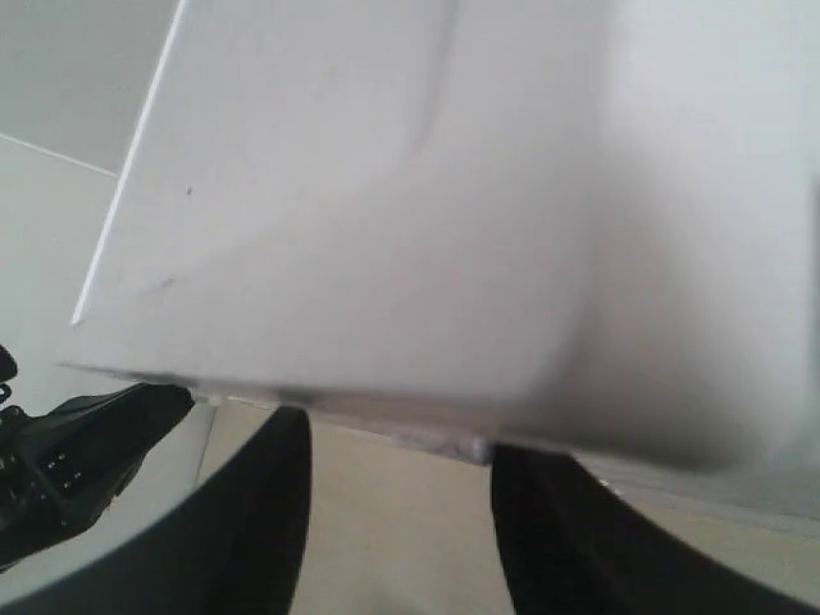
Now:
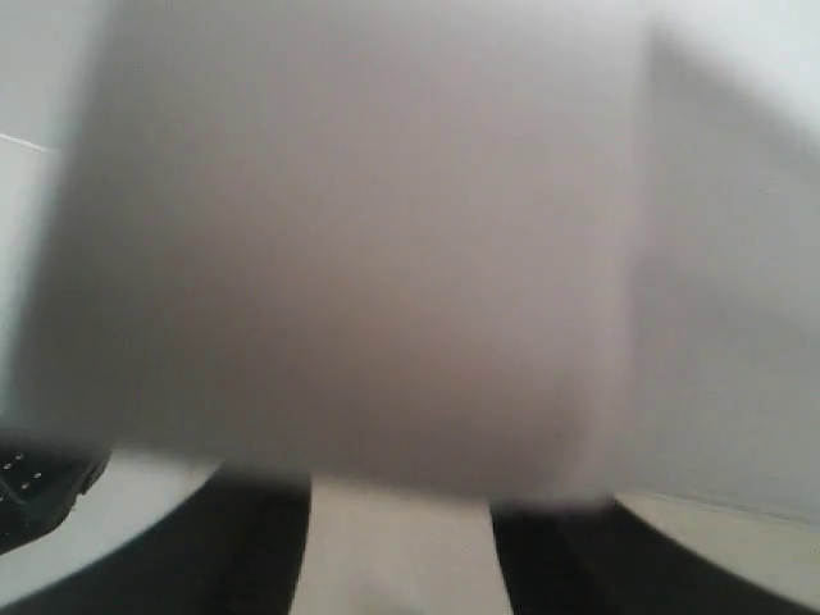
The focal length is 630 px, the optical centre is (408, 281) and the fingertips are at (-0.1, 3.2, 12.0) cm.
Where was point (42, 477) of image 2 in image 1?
[81, 477]
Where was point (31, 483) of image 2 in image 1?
[71, 483]
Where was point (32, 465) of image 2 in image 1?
[74, 465]
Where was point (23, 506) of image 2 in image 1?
[64, 505]
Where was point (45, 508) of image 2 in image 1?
[83, 507]
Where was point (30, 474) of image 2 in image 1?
[70, 474]
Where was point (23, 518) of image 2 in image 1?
[61, 516]
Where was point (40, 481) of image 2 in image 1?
[79, 481]
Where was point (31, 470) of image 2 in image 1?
[72, 470]
